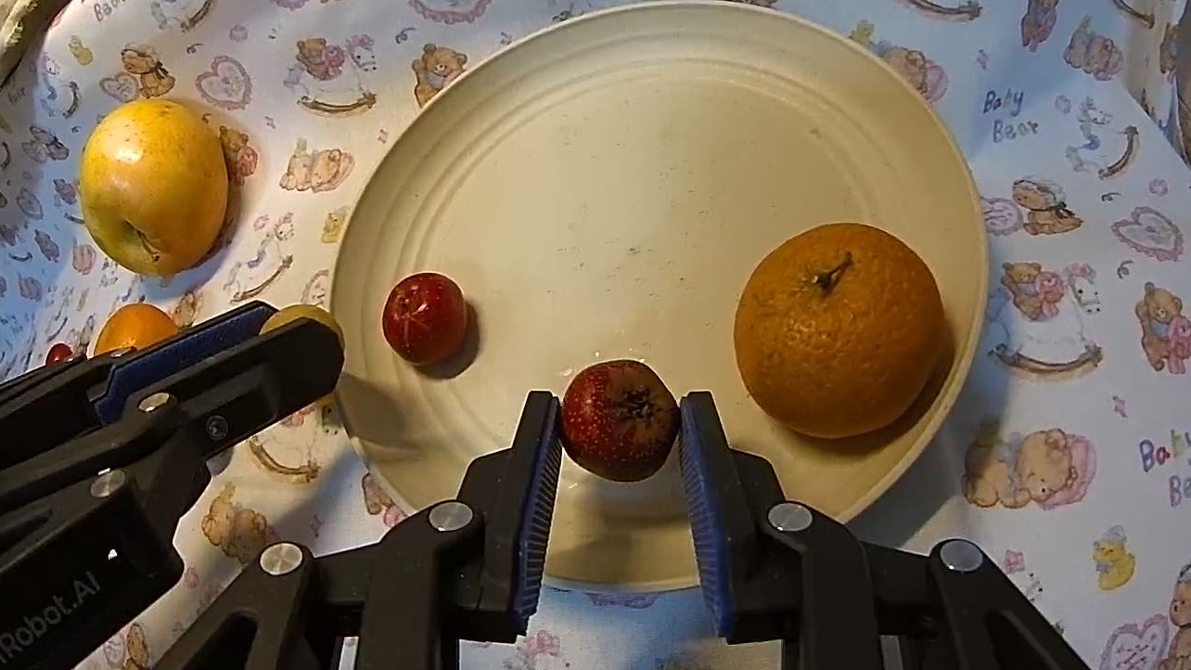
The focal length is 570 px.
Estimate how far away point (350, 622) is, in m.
0.063
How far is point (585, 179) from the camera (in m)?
0.192
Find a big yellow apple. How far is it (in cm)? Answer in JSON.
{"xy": [153, 173], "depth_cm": 18.8}
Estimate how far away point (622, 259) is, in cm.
17.2
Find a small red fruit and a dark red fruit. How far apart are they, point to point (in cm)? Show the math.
Small red fruit: at (426, 315), depth ≈ 15.8 cm
Dark red fruit: at (621, 416), depth ≈ 11.3 cm
Gap in the image plane ≈ 5.8 cm
Depth gap = 15.8 − 11.3 = 4.5 cm
Straight-line distance = √(gap in the image plane² + depth gap²) = √(5.8² + 4.5²) = 7.3 cm
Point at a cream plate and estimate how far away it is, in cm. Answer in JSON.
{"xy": [601, 182], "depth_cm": 18.9}
